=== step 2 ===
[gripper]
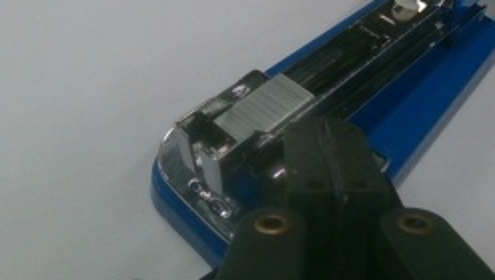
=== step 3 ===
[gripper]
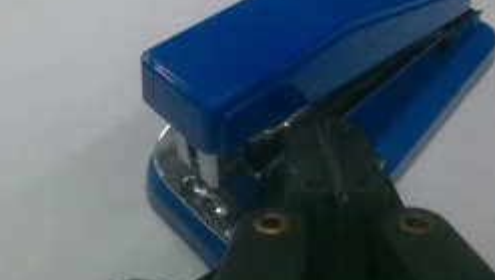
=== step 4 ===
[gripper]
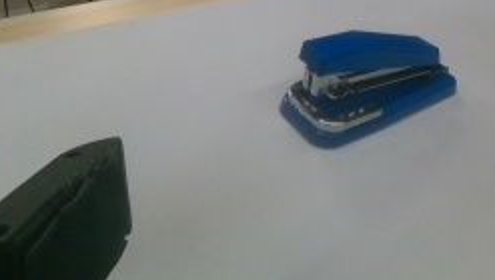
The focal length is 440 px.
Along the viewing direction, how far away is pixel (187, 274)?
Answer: about 20.8 cm
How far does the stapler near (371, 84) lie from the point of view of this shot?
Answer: about 28.4 cm
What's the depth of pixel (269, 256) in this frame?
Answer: about 21.5 cm
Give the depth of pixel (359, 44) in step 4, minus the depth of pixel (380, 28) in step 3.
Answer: 17.1 cm
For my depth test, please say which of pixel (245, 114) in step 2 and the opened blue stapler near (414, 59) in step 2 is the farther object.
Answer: the opened blue stapler near (414, 59) in step 2
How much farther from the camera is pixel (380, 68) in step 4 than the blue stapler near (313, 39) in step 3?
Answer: 20.0 cm
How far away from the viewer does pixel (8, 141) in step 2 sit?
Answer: about 15.0 cm
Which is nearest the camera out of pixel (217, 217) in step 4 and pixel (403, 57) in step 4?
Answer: pixel (217, 217) in step 4
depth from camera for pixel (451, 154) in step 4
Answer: about 27.0 cm
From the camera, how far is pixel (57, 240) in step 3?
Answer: about 12.5 cm
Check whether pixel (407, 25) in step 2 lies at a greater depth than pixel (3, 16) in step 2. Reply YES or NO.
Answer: NO
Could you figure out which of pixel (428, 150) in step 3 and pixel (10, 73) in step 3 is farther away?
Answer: pixel (10, 73) in step 3
